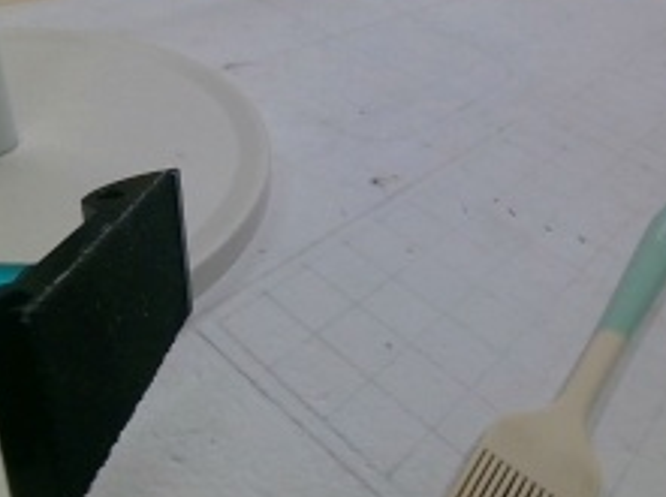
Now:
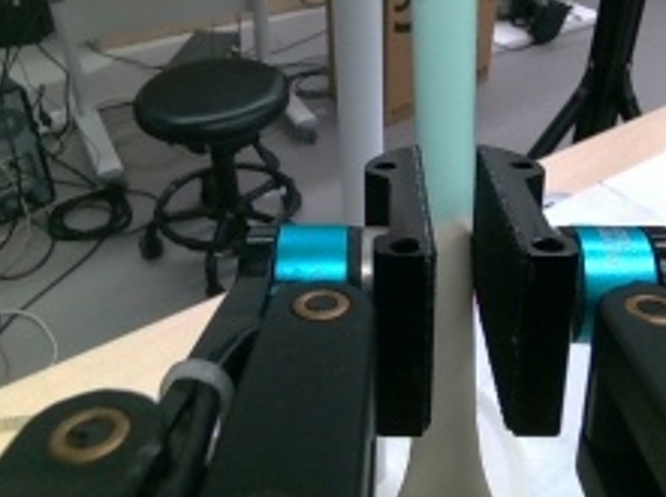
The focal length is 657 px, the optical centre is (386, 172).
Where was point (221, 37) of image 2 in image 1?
out of view
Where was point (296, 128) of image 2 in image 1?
hidden
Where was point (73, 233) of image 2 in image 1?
out of view
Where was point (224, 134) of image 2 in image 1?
out of view
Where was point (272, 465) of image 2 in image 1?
on the gripper
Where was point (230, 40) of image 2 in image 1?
out of view
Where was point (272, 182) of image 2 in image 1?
hidden
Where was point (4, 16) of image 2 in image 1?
out of view
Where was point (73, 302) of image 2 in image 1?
out of view
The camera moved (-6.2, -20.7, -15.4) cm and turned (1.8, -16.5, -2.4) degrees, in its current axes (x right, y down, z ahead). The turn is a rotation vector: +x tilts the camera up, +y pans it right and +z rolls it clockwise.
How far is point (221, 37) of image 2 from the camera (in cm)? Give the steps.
Match in image 1: out of view, so can't triangulate
Estimated depth ≈ 258.6 cm
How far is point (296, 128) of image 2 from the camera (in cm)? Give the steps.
Match in image 1: hidden, so can't triangulate
Estimated depth ≈ 202.9 cm
